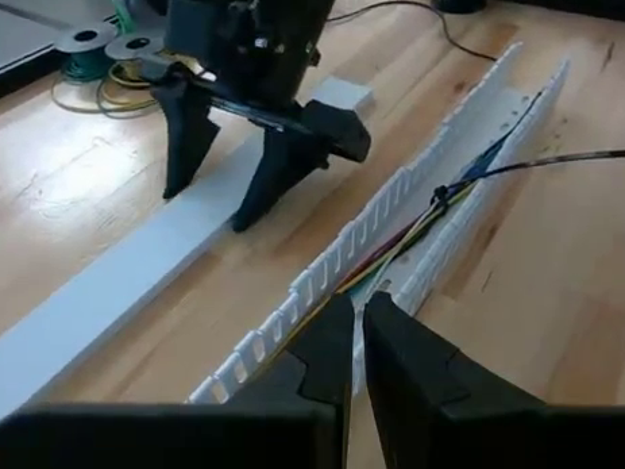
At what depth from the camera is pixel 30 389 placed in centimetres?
23.9

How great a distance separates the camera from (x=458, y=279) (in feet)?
0.91

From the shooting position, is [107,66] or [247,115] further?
[107,66]

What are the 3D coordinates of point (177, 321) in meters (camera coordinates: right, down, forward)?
(-0.083, 0.053, 0.268)

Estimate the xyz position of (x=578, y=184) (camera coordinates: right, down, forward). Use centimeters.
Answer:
(20.0, -3.8, 32.7)

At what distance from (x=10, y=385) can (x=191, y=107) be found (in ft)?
0.68

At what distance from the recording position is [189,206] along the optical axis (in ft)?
1.09

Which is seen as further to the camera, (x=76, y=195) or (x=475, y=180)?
(x=76, y=195)

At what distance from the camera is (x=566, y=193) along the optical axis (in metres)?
0.32

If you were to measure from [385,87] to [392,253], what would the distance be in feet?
0.71

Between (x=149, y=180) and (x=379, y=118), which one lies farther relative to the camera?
(x=379, y=118)

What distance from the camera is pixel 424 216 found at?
0.30 meters

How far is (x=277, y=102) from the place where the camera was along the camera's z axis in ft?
0.94

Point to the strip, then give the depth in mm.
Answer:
(108, 304), 274 mm

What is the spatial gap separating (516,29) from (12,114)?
21.79 inches

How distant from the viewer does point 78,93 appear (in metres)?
0.46

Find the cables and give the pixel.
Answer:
[409, 237]

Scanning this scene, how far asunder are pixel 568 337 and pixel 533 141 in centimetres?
18.3

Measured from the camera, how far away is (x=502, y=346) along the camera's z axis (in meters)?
0.24
